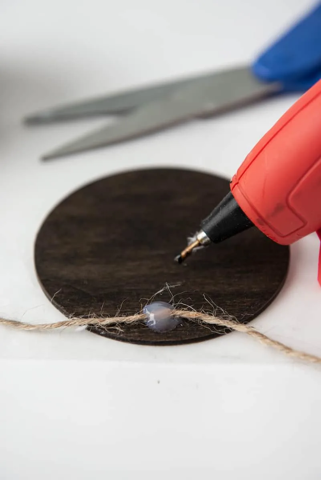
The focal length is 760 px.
the dark stained wood round len (m)	0.075
the glue blob near (160, 317) to the dark stained wood round near (142, 251) dist (m)	0.029
the metal scissor blade near (178, 109) size along longest axis (m)	0.091
